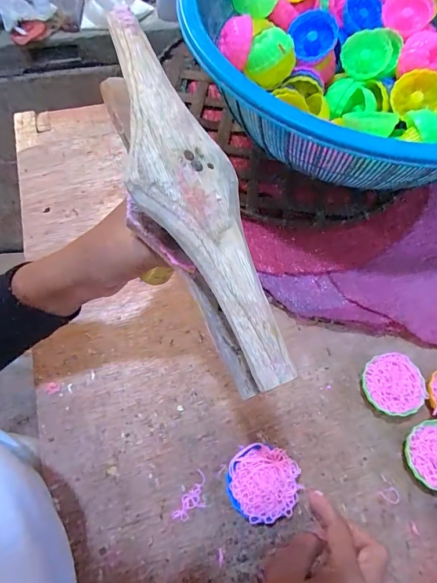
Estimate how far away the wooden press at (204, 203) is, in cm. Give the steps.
Opposite edges: (125, 8), (243, 397)
Actual size ≈ 26.5 cm
Size in the image = √((243 - 125)² + (397 - 8)²) = 407 px
Focal length ≈ 380 px
Depth = focal length · actual size / size in the image = 380 · 26.5 / 407 = 24.7 cm
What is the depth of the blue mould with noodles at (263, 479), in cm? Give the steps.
Opposite edges: (263, 443), (263, 525)
Actual size ≈ 7.6 cm
Size in the image = 525 - 443 = 82 px
Depth = focal length · actual size / size in the image = 380 · 7.6 / 82 = 35.2 cm
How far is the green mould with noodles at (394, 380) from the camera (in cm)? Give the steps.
Opposite edges: (361, 385), (425, 385)
Actual size ≈ 6.7 cm
Size in the image = 425 - 361 = 64 px
Depth = focal length · actual size / size in the image = 380 · 6.7 / 64 = 39.8 cm
